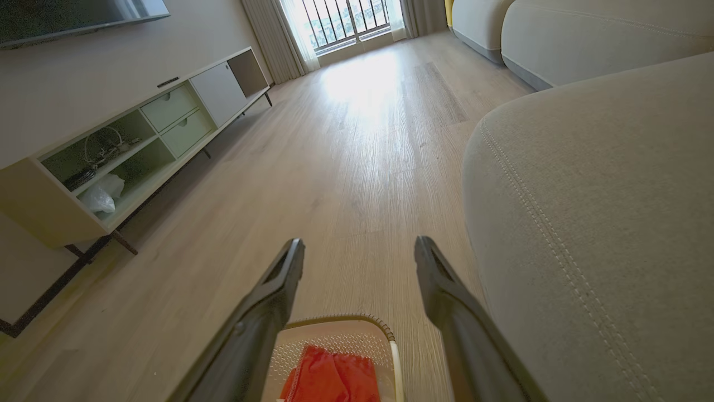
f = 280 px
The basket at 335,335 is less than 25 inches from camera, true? yes
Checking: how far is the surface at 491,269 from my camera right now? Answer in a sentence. I'd say 15.1 inches.
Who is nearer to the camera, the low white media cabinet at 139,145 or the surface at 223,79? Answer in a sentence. That's the low white media cabinet at 139,145.
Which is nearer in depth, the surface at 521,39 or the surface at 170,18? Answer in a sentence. The surface at 521,39 is closest.
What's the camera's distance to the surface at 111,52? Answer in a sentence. It's 57.5 inches away.
